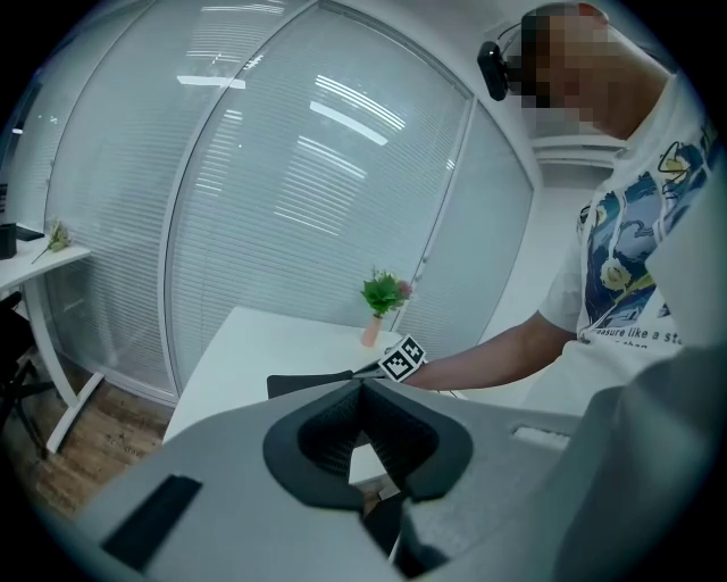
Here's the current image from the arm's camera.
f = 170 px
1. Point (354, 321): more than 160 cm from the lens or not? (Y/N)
N
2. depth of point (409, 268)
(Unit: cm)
88.1
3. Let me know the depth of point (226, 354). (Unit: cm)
36.5
